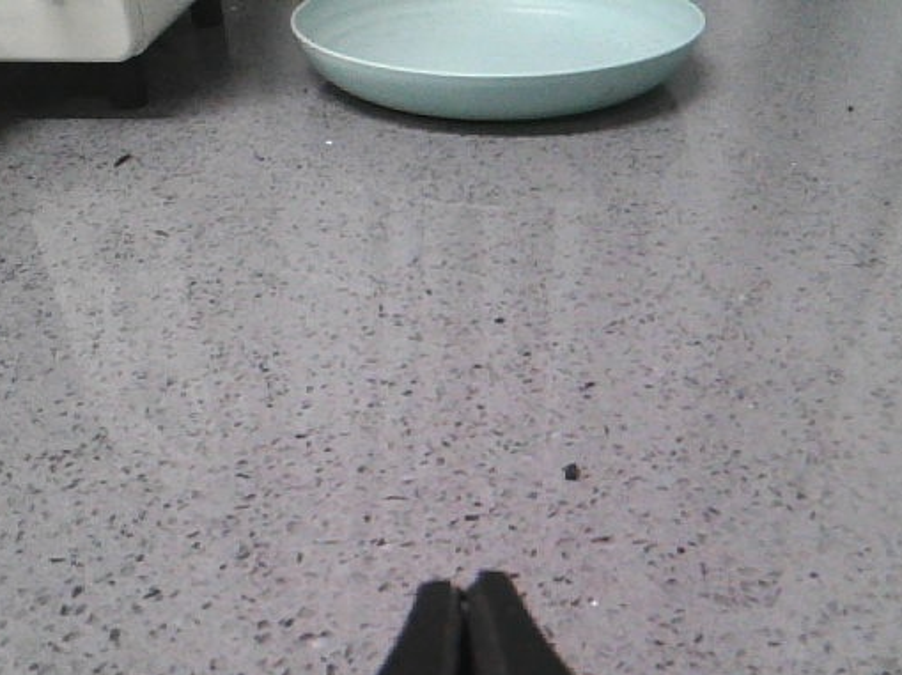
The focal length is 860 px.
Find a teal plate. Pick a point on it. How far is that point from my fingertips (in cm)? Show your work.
Where the fingertips would meet: pixel (472, 642), depth ≈ 11.7 cm
Teal plate: pixel (373, 43), depth ≈ 45.7 cm
Forward = object depth - fingertip depth = 45.7 - 11.7 = 34.0 cm
Right of the fingertips ≈ -5.0 cm
Down from the fingertips ≈ -22.2 cm
Total distance = sqrt(forward^2 + right^2 + down^2) = sqrt(34.0^2 + (-5.0)^2 + (-22.2)^2) = 40.9 cm
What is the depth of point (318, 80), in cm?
43.1
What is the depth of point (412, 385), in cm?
22.8
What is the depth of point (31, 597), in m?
0.172
